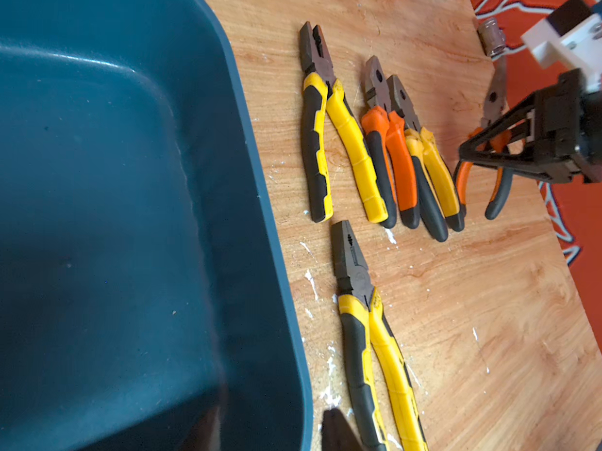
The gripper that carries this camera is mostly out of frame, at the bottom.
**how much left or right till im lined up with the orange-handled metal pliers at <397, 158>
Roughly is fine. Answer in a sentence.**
The lateral move that lines the hand up with the orange-handled metal pliers at <397, 158> is 5 inches right.

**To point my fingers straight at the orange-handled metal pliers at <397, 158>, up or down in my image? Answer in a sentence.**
To point right at the orange-handled metal pliers at <397, 158>, the image-frame shift for the gripper is up.

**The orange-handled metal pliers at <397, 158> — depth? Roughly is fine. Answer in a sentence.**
In this image, the depth of the orange-handled metal pliers at <397, 158> is roughly 12 inches.

